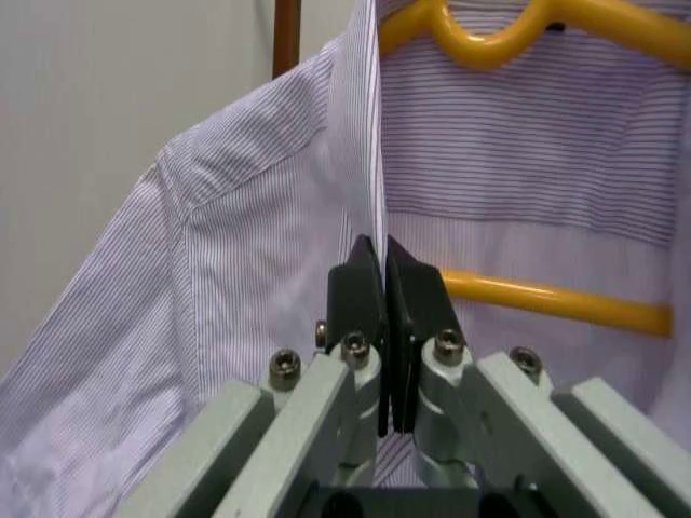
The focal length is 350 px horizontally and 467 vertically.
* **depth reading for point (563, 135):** 17.5 cm
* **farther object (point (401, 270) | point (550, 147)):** Point (550, 147)
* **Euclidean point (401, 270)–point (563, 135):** 11.8 cm
